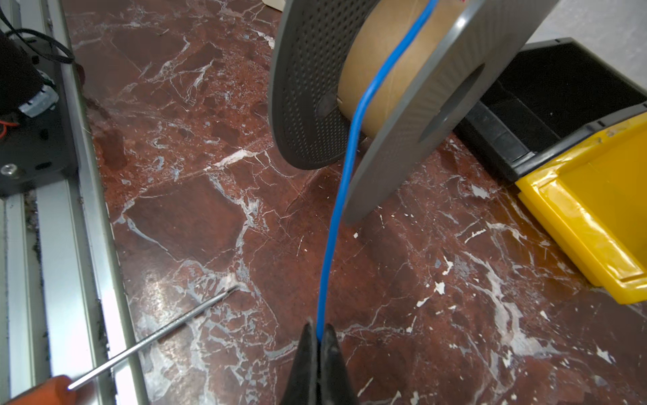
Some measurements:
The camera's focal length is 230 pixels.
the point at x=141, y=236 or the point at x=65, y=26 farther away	The point at x=65, y=26.
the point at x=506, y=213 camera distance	24.6 cm.
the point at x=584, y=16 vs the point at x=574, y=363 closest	The point at x=574, y=363.
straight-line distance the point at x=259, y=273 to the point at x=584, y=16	67.1 cm.
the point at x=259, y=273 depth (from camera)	18.5 cm.
